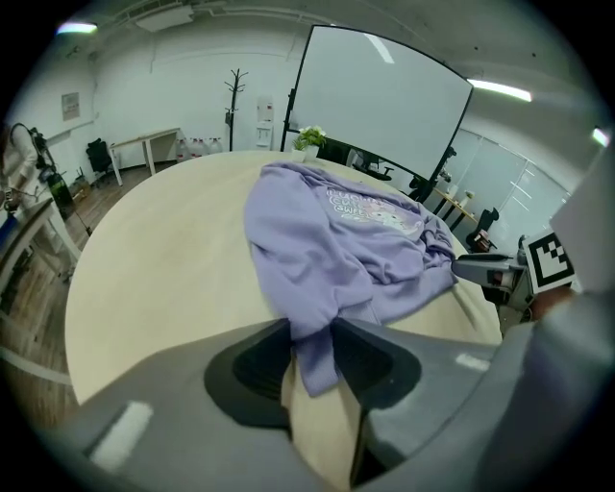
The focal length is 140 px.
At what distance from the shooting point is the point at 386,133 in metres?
0.786

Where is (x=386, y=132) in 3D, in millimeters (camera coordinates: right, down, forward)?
(539, -815, 782)

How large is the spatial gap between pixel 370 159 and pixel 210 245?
3.144 meters

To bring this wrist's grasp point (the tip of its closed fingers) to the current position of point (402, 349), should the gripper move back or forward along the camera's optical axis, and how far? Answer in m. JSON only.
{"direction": "back", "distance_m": 0.059}

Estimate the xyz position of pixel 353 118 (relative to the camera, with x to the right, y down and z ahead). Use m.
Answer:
(0.302, -0.903, 0.786)

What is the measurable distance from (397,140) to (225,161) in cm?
109.6

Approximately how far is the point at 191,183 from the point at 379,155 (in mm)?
1147

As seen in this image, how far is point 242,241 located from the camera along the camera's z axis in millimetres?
165

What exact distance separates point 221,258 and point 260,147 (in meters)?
2.946

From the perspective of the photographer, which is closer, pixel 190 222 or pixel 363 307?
pixel 363 307

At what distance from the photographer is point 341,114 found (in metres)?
0.788

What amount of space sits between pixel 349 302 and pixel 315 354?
4.9 cm

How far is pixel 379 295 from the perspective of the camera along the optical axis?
13.5 centimetres

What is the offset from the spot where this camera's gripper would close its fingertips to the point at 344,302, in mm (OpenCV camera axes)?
(21, -9, 5)

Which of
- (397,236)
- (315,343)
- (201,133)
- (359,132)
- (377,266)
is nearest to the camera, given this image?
(315,343)

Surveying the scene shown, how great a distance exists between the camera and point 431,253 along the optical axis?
22.4 cm

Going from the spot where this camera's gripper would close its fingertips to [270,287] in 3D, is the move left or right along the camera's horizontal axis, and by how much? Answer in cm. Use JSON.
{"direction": "left", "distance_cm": 4.1}

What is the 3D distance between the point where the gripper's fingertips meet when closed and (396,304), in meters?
0.088

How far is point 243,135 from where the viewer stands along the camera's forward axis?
2.090m

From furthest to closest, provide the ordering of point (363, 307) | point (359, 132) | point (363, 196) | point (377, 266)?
1. point (359, 132)
2. point (363, 196)
3. point (377, 266)
4. point (363, 307)

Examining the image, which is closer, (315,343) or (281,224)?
(315,343)

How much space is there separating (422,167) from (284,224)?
125.7cm

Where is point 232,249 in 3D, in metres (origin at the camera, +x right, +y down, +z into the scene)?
(-0.088, 0.001, 0.153)

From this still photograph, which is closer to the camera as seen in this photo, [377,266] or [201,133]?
[377,266]

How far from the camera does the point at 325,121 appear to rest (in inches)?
33.26

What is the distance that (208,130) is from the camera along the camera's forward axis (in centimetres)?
185.7

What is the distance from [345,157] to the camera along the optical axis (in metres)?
1.445
